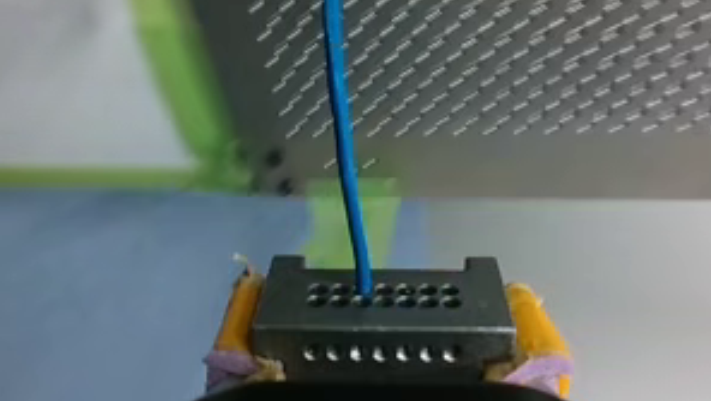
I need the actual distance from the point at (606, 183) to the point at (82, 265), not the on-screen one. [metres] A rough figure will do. Between the point at (606, 183) and the point at (82, 265), the distance is 0.51m.
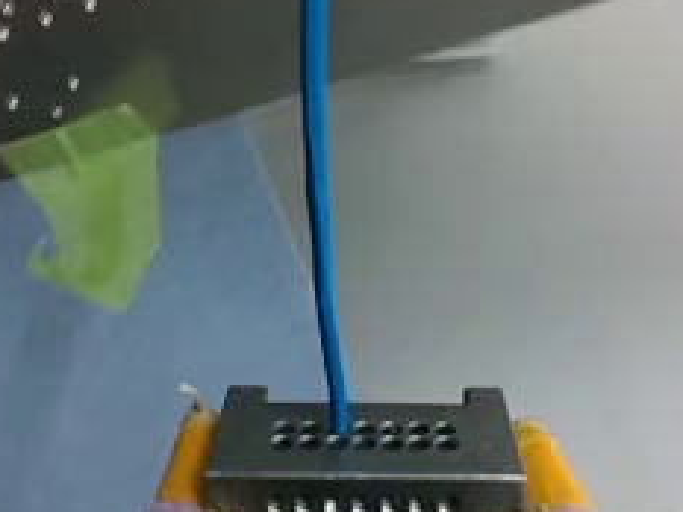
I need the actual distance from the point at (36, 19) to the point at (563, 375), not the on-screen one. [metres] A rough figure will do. Between the point at (36, 19) and the point at (563, 375), the distance is 0.50m.
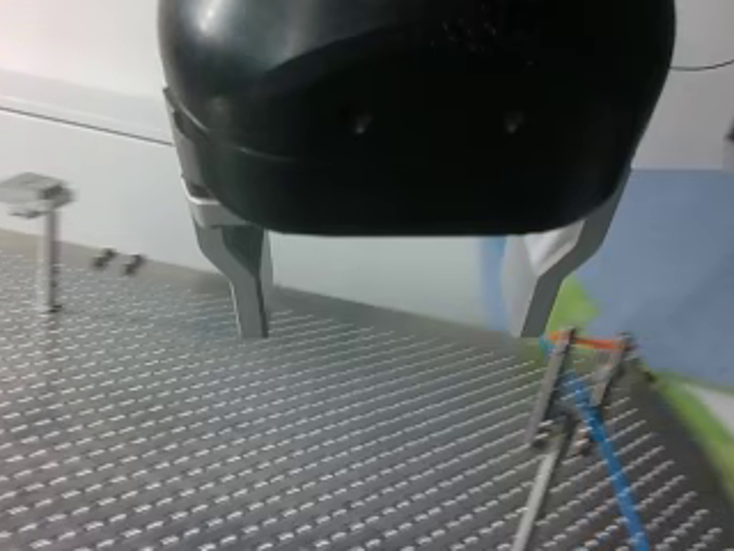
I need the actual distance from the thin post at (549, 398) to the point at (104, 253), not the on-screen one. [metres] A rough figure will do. Between the thin post at (549, 398) and the point at (104, 253), the distance is 0.53m.
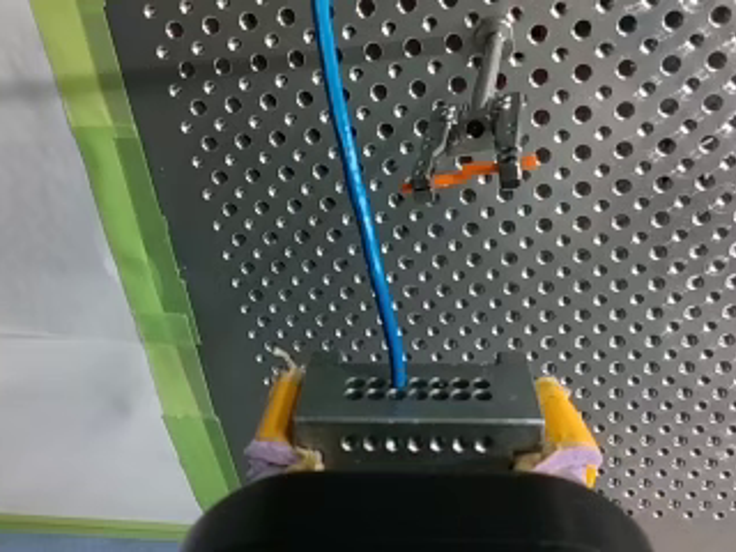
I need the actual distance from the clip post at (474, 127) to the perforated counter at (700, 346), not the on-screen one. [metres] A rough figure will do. Between the clip post at (474, 127) and the perforated counter at (700, 346), the distance is 0.24m.
